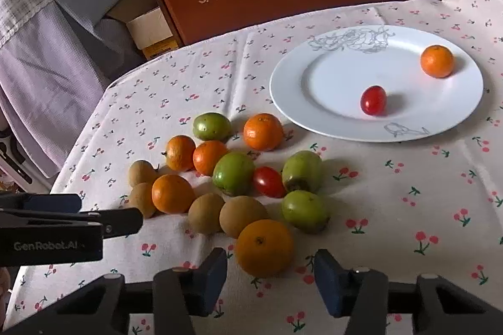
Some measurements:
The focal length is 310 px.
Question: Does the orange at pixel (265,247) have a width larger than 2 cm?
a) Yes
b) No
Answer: a)

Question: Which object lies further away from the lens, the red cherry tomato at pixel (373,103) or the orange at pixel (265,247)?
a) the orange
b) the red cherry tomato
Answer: b)

